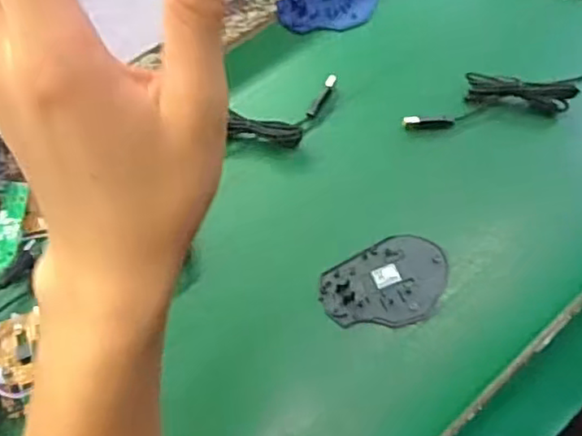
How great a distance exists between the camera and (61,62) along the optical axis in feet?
0.610

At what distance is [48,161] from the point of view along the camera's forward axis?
209 millimetres

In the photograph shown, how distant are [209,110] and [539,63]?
1.717ft

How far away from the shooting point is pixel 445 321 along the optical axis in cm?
50.9

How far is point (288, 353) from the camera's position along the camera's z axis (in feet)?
1.661

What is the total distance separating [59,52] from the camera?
18.5 centimetres

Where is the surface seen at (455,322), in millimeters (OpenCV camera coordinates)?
(136, 87, 509)

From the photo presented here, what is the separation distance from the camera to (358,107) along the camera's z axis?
1.954 feet

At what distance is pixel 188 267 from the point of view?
531 millimetres

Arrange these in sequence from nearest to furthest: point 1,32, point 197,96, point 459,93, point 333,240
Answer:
point 1,32 < point 197,96 < point 333,240 < point 459,93

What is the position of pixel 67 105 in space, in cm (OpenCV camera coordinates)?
(-6.8, -3.4, 19.4)

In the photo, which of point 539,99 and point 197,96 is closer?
point 197,96

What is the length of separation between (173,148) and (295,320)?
32.0 cm

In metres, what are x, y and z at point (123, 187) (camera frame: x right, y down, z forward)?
(-0.056, -0.010, 0.212)

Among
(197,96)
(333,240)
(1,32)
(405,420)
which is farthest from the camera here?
(333,240)

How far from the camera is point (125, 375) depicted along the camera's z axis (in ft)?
0.775

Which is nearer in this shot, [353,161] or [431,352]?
[431,352]

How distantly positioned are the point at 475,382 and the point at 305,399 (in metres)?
0.138

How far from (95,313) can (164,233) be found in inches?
1.56

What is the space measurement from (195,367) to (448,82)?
14.28 inches

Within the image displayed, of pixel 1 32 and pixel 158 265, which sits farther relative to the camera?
pixel 158 265

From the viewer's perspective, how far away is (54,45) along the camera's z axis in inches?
7.29

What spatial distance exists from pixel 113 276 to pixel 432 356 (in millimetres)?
343
